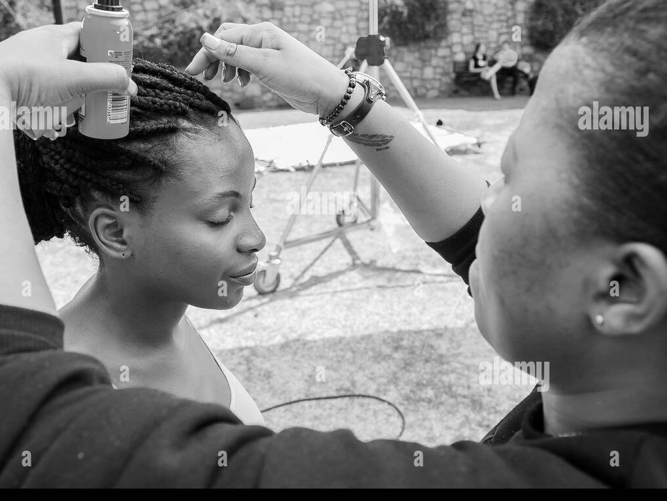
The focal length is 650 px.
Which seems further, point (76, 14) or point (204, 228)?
point (76, 14)

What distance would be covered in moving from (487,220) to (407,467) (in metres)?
0.27

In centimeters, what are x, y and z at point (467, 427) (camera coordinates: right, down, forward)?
(57, 76, 280)

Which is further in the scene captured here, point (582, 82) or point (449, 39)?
point (449, 39)

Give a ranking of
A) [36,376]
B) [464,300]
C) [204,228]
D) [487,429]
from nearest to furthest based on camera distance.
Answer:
1. [36,376]
2. [204,228]
3. [487,429]
4. [464,300]

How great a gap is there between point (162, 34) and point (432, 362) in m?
10.4

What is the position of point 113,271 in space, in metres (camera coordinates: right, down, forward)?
(-0.46, 0.04, 1.34)

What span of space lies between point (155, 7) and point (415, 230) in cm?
1242

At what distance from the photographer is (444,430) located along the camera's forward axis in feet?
9.10

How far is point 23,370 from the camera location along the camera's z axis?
576 mm

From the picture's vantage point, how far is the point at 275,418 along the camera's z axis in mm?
2872

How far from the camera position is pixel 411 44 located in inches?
527

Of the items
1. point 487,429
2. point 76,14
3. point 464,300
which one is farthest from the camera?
point 76,14

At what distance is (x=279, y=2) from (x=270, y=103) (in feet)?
6.90

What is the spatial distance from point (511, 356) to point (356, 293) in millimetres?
3292

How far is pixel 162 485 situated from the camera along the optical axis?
0.57 m

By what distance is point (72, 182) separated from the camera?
50.1 inches

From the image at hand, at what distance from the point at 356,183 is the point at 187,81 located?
3.64m

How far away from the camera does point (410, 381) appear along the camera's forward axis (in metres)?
3.12

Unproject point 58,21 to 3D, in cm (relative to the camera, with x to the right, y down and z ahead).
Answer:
(-258, -214, 596)

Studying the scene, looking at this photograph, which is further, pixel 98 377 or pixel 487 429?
pixel 487 429

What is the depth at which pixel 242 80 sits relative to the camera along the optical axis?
50.7 inches

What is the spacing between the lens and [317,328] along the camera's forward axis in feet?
11.9
